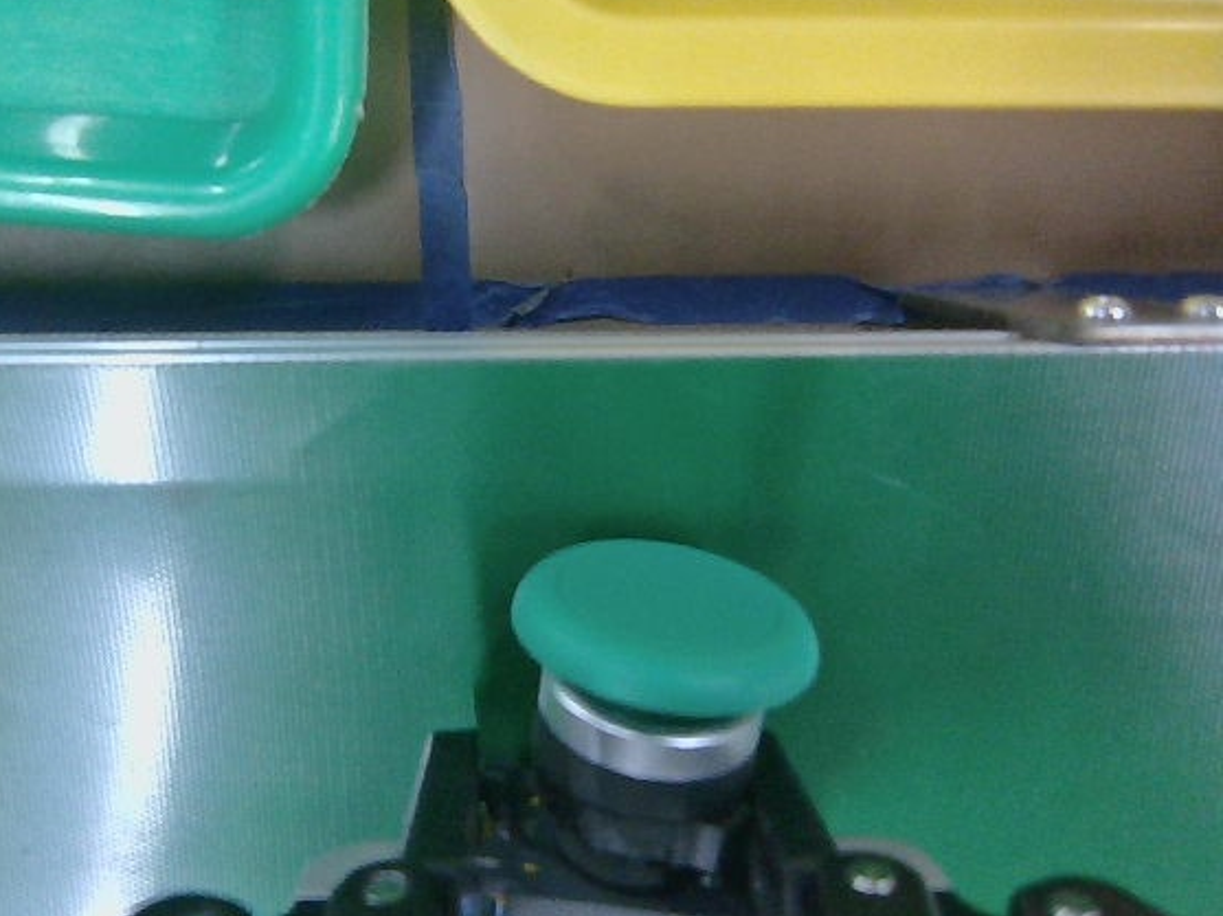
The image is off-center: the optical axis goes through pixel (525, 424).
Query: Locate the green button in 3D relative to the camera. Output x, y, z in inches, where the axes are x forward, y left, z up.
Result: (5.1, -0.7, -1.0)
